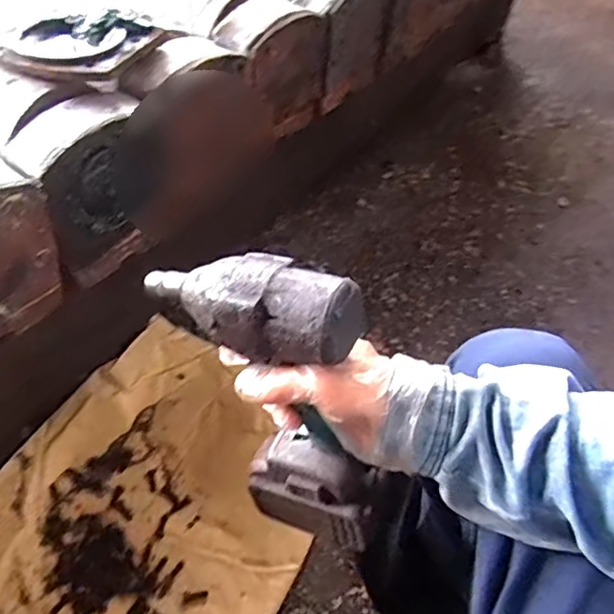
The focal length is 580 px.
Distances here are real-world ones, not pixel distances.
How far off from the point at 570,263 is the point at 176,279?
1091mm

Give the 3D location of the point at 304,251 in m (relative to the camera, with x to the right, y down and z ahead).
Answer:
(-0.005, -0.118, 1.224)

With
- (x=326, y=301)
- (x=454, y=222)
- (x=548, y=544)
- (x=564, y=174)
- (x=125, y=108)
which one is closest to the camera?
(x=326, y=301)

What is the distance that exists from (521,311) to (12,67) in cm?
98.0

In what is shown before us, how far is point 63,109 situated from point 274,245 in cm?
67.4

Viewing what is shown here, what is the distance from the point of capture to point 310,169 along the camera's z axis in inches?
53.96

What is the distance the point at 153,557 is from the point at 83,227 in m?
0.449

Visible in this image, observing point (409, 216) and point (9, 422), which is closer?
point (9, 422)

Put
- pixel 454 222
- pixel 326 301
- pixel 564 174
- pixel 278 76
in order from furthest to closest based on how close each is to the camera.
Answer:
1. pixel 564 174
2. pixel 454 222
3. pixel 278 76
4. pixel 326 301

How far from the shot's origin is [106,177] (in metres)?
0.617

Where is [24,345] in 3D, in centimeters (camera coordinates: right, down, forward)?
(-43.7, 6.0, 88.9)

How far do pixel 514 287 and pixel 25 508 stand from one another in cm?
97.3

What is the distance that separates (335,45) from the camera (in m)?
0.877

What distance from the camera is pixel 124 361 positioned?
0.908m

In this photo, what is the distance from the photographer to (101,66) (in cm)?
58.0

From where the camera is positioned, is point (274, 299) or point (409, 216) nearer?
point (274, 299)

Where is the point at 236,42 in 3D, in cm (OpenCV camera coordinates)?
(-9.1, -34.0, 73.4)

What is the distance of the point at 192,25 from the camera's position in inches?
29.12

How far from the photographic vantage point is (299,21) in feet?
2.601

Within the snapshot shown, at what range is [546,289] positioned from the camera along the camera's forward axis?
123.0 cm

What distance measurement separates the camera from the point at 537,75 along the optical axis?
2.108 metres

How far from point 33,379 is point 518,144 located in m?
1.363

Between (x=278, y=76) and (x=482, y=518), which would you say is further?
(x=278, y=76)
